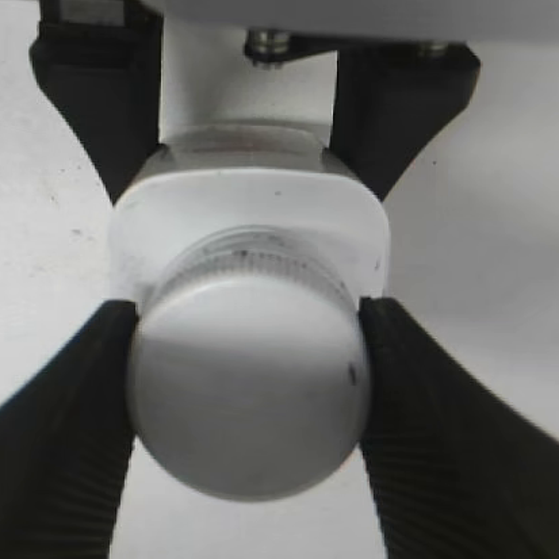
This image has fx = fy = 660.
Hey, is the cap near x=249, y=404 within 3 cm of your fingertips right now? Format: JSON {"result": true}
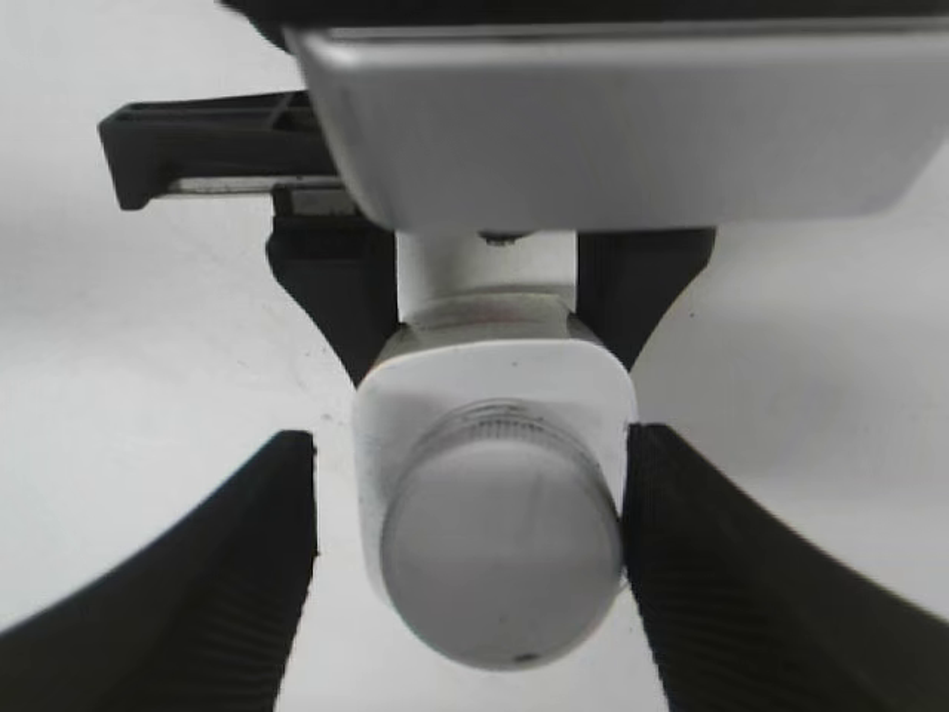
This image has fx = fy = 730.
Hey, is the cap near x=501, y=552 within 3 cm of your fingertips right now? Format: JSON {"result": true}
